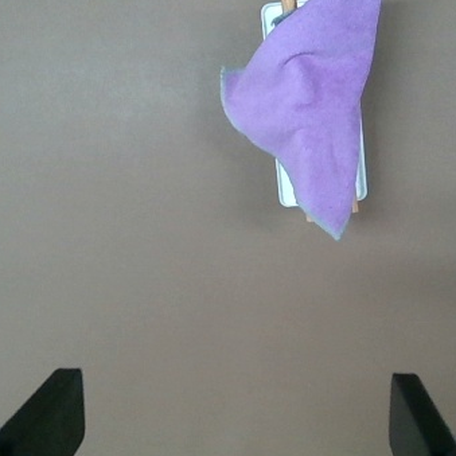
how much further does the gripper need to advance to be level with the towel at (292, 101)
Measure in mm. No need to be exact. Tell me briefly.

347 millimetres or so.

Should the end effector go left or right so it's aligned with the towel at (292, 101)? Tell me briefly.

It's right for the towel at (292, 101).

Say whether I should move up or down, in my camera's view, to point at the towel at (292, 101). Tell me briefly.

Move up in the image.

